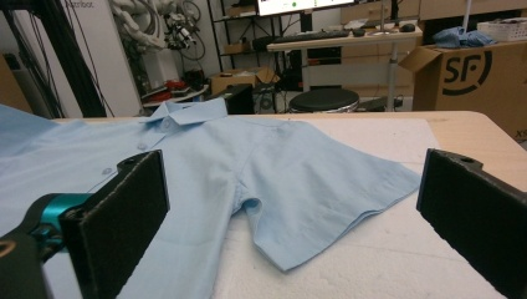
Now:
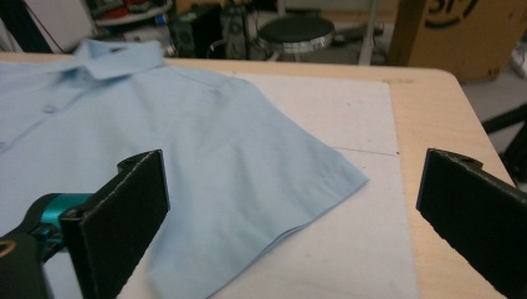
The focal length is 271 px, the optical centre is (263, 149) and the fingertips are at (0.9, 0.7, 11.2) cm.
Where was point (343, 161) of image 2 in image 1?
[402, 168]
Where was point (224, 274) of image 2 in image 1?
[318, 244]
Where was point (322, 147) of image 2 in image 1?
[380, 160]
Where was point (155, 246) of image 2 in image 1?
[256, 227]
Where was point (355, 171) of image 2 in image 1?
[414, 174]
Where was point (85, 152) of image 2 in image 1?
[178, 173]
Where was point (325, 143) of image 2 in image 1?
[382, 158]
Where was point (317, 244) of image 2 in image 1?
[394, 224]
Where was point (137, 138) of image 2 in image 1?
[219, 161]
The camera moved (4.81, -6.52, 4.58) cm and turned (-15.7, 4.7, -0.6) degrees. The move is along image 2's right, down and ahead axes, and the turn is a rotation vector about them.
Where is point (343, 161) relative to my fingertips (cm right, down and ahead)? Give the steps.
Same point in image 1: (402, 168)
Lens distortion: small
Without the rotation = (402, 168) rotated by (15.7, -4.7, 0.6) degrees = (377, 95)
Parallax in y = 95 - 161 = -66 px
Pixels from centre = 95 - 149 = -54 px
Depth = (focal length × move down - pixels from centre × move ahead) / parallax = (271 × (-6.52) - (-54) × 4.58) / (-66) = (-1766.92 - (-247.32)) / (-66) = -1519.6 / (-66) = 23.0 cm
Right of the camera = (x - centre x) × depth / focal length = (343 - 263) × 23.0 / 271 = 6.8 cm
Down from the camera = (y - centre y) × depth / focal length = (161 - 149) × 23.0 / 271 = 1.0 cm
From the fingertips = (right, down, depth) - fingertips = (6.8, 1.0, 23.0) - (0.9, 0.7, 11.2) = (5.9, 0.3, 11.8) cm
Between the fingers? no
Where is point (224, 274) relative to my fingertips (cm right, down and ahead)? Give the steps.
Same point in image 1: (318, 244)
Lens distortion: small
Without the rotation = (318, 244) rotated by (15.7, -4.7, 0.6) degrees = (292, 166)
Parallax in y = 166 - 274 = -108 px
Pixels from centre = 166 - 149 = 17 px
Depth = (focal length × move down - pixels from centre × move ahead) / parallax = (271 × (-6.52) - 17 × 4.58) / (-108) = (-1766.92 - 77.86) / (-108) = -1844.78 / (-108) = 17.1 cm
Right of the camera = (x - centre x) × depth / focal length = (224 - 263) × 17.1 / 271 = -2.5 cm
Down from the camera = (y - centre y) × depth / focal length = (274 - 149) × 17.1 / 271 = 7.9 cm
From the fingertips = (right, down, depth) - fingertips = (-2.5, 7.9, 17.1) - (0.9, 0.7, 11.2) = (-3.4, 7.2, 5.9) cm
Between the fingers? no
